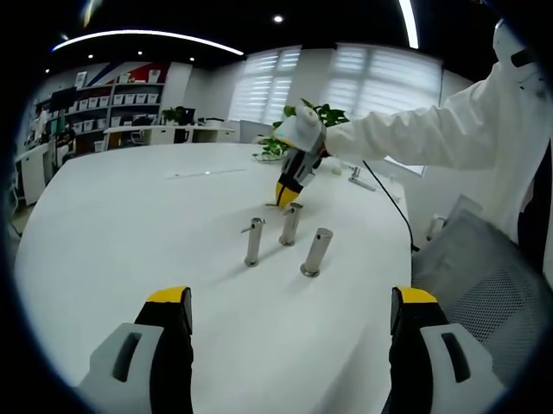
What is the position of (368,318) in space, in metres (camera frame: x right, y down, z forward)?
(0.095, 0.129, 0.176)

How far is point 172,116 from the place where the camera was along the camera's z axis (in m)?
2.394

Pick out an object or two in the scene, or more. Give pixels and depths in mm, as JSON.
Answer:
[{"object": "leafy green plant", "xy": [333, 114], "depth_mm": 813}]

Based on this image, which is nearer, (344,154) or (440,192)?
(344,154)

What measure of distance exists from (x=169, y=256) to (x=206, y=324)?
0.105 m

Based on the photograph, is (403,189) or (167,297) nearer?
(167,297)

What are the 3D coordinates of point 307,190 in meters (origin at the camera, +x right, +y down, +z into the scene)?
(0.057, -0.064, 0.568)

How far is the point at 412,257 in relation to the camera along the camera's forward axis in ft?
1.105

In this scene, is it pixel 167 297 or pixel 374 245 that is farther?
pixel 374 245

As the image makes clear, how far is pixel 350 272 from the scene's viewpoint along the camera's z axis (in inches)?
9.88

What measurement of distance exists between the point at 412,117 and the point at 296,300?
1.168 ft

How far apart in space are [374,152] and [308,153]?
0.424ft

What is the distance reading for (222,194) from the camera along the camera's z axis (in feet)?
1.287

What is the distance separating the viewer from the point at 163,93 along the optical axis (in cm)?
322.0

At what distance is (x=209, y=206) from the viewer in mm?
329

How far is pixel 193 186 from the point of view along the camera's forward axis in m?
0.394

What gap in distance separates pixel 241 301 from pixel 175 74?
570.7 centimetres

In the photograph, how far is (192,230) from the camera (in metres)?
0.251
